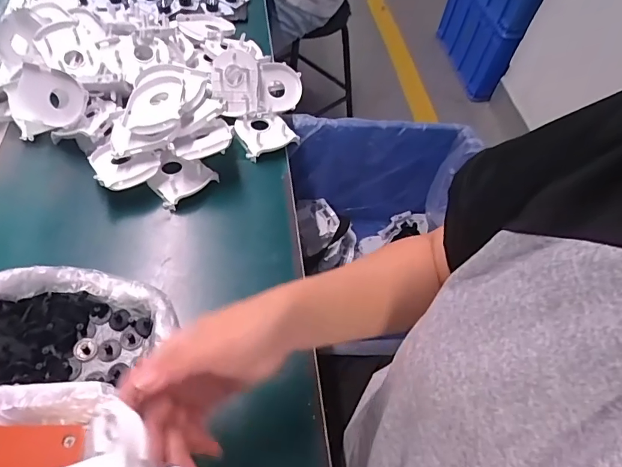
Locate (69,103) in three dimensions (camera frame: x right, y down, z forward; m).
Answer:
(-0.280, -0.151, 0.485)

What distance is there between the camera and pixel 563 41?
1.245 m

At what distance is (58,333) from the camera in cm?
37.2

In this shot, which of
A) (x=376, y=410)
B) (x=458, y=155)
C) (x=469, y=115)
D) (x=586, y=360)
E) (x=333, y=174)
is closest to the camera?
(x=586, y=360)

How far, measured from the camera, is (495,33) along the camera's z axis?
1.477 m

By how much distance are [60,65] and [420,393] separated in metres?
0.533

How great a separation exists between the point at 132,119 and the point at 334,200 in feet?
1.880

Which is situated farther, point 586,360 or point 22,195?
point 22,195

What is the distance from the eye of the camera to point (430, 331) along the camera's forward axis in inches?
11.65

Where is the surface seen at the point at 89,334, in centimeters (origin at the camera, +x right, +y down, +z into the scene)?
(-20.4, 9.3, 38.7)

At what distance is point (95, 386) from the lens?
12.07 inches

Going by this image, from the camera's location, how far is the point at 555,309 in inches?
9.38

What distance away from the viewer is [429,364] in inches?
11.15

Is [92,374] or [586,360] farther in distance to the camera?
[92,374]

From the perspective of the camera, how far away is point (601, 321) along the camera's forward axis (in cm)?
21.9

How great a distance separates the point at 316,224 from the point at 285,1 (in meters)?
0.627

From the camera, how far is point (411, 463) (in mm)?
292

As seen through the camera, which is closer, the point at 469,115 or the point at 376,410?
the point at 376,410

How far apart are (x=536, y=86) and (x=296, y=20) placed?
741mm

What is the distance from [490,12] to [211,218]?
1.367 metres

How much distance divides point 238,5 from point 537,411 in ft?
2.370

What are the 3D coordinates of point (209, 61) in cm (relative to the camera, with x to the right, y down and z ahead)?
(-14.5, -24.5, 61.1)

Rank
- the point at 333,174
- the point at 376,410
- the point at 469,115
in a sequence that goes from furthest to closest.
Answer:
the point at 469,115 → the point at 333,174 → the point at 376,410
